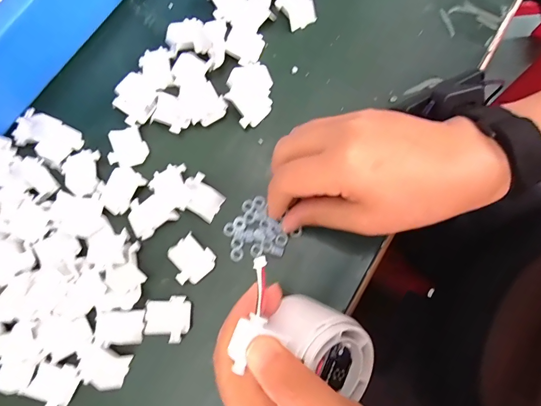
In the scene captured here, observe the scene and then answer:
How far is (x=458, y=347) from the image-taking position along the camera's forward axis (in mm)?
393

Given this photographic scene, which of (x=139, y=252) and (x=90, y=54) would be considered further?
(x=90, y=54)

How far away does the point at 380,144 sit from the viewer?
0.677 feet

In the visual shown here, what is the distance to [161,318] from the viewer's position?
0.26 metres

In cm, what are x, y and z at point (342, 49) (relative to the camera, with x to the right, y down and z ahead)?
(6.0, -12.9, 31.4)

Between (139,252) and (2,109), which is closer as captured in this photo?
(139,252)

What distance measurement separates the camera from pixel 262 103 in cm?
29.9

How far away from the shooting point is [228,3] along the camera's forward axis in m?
0.32

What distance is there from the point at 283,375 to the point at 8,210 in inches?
8.94

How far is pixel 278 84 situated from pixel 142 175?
0.434ft

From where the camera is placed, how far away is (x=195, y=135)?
0.30 metres

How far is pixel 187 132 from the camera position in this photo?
29.9cm

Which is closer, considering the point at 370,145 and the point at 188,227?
the point at 370,145

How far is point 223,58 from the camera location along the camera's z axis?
1.012 ft

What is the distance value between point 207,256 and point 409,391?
0.27m

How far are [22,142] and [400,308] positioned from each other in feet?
1.32

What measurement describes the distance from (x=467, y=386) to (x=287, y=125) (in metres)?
0.32

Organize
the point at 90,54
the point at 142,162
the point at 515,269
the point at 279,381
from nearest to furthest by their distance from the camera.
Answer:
the point at 279,381 → the point at 142,162 → the point at 90,54 → the point at 515,269

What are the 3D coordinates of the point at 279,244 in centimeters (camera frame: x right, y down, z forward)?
(0.7, 3.0, 27.5)

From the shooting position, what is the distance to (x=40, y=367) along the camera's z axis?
0.26 metres

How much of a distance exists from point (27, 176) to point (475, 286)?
43.1cm

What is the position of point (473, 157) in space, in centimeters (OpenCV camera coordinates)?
(11.5, -2.6, 21.1)

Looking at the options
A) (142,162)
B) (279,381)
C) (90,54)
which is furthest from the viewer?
(90,54)
